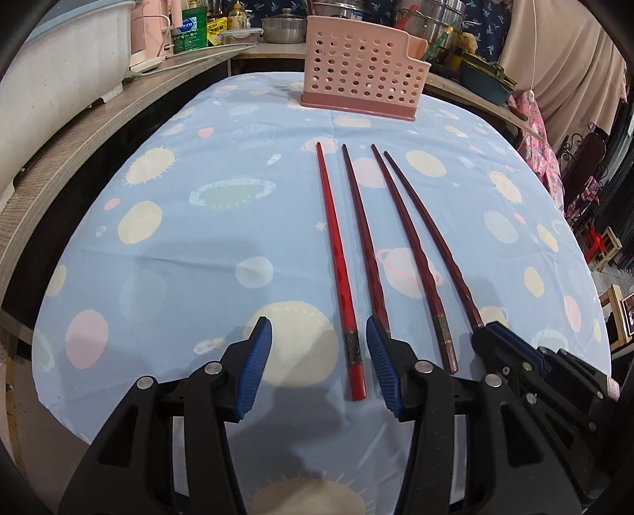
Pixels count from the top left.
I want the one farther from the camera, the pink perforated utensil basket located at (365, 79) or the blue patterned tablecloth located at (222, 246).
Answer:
pink perforated utensil basket
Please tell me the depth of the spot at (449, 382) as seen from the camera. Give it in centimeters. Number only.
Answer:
6.5
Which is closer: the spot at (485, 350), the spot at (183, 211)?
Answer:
spot at (485, 350)
